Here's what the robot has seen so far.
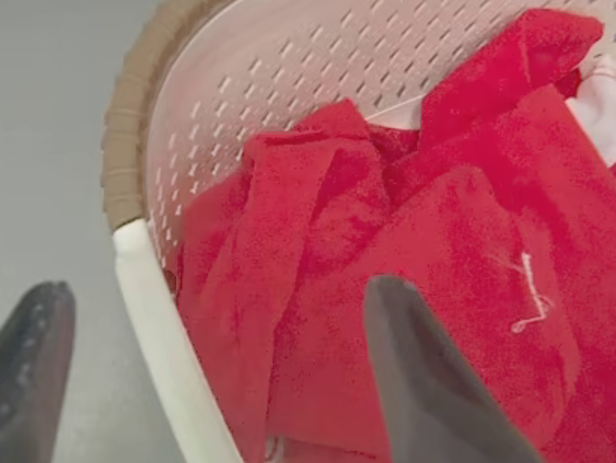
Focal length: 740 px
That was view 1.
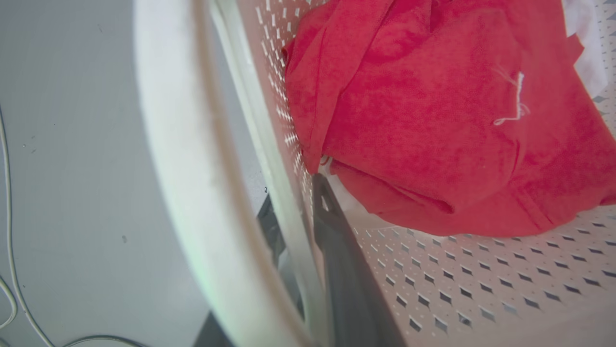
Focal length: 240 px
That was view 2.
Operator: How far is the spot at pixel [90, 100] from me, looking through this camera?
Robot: 223 mm
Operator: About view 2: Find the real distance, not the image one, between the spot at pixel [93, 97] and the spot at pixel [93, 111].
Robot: 13 mm
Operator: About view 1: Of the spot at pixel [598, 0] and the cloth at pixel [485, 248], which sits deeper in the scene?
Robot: The spot at pixel [598, 0]
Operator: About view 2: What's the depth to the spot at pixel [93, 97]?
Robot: 222 mm
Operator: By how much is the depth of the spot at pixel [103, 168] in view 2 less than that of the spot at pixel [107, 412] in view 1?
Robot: 86 mm
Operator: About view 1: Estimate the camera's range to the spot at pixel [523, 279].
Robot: 291 mm
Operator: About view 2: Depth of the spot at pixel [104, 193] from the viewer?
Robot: 236 mm
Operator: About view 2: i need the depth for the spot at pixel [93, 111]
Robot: 224 mm
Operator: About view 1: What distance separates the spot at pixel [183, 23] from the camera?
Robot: 231 mm
